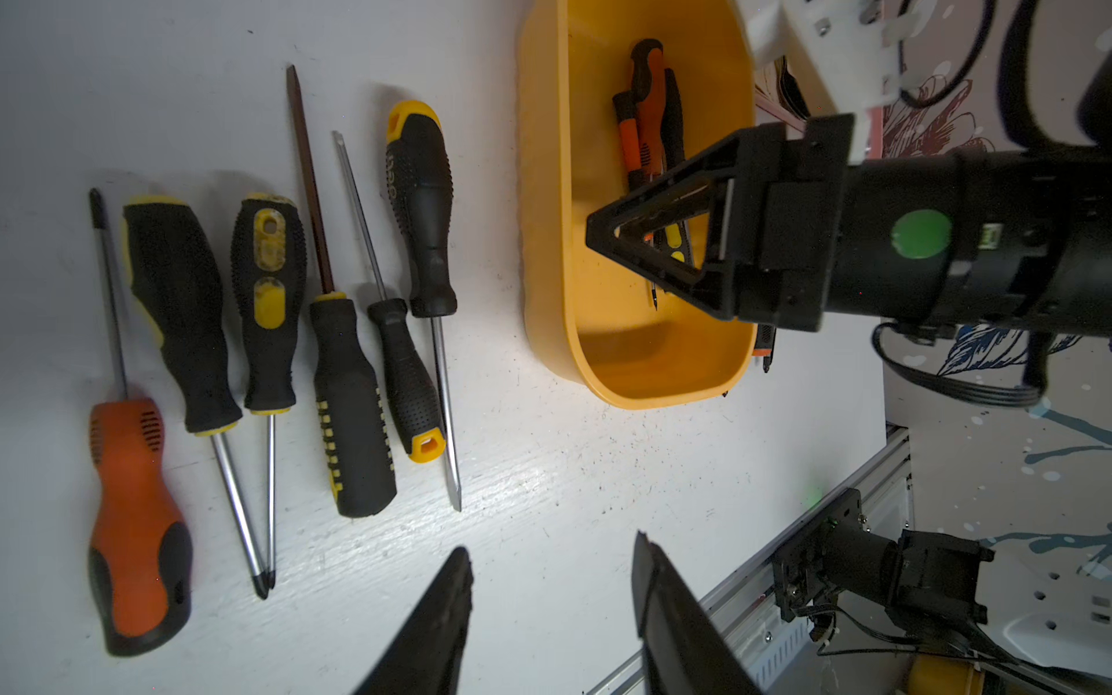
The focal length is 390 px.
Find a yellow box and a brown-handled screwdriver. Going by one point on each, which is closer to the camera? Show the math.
Yellow box: pixel (650, 358), depth: about 29.3 cm
Brown-handled screwdriver: pixel (349, 401), depth: about 16.6 cm
Depths: 16.6 < 29.3
Closer to the camera: brown-handled screwdriver
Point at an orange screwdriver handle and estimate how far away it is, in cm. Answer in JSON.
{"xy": [141, 546], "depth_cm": 13.5}
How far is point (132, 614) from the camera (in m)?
0.132
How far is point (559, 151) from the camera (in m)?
0.179
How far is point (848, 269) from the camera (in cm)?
13.6
